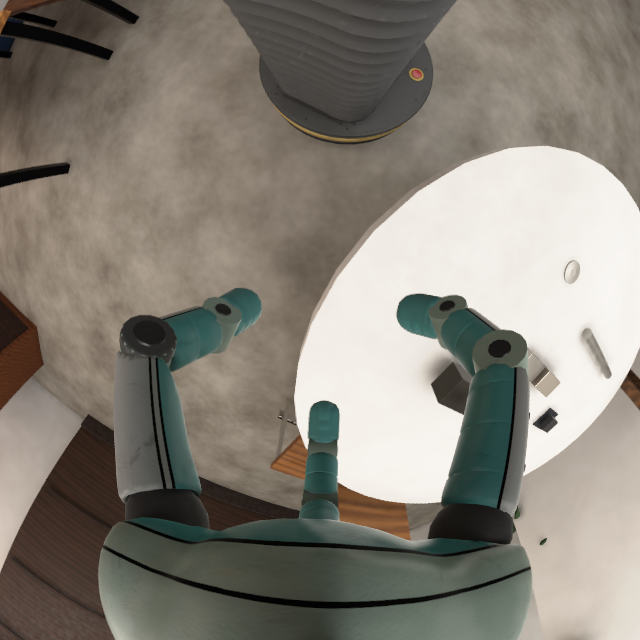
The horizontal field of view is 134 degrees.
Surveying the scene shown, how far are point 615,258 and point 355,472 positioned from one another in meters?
0.836

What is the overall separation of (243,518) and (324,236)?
2571mm

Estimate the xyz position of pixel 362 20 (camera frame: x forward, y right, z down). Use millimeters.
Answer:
(163, 46, -322)

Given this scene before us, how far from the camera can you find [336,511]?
10.7cm

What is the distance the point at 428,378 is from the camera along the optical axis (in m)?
0.484

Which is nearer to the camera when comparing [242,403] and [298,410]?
[298,410]

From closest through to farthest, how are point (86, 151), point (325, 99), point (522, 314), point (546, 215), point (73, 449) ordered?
point (546, 215) < point (522, 314) < point (325, 99) < point (86, 151) < point (73, 449)

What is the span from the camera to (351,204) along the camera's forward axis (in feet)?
3.341

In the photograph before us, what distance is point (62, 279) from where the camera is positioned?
3.960 feet

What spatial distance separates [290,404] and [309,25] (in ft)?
5.334

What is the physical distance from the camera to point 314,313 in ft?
1.483

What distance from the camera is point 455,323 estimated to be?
0.088 m

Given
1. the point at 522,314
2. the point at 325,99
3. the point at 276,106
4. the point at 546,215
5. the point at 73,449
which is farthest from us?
the point at 73,449

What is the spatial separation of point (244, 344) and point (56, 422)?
2477mm

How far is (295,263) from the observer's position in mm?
1149

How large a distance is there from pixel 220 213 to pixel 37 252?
1.516 metres

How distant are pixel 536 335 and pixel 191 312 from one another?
1.938 feet

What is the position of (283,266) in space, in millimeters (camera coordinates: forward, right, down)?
(1157, -157, -231)

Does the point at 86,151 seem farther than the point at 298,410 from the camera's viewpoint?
Yes

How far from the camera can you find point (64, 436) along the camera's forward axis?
1675 millimetres

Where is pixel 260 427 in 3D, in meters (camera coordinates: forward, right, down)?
(1.689, -0.395, 0.713)

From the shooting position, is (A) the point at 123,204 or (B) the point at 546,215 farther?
(A) the point at 123,204

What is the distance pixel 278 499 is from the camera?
2.272 meters
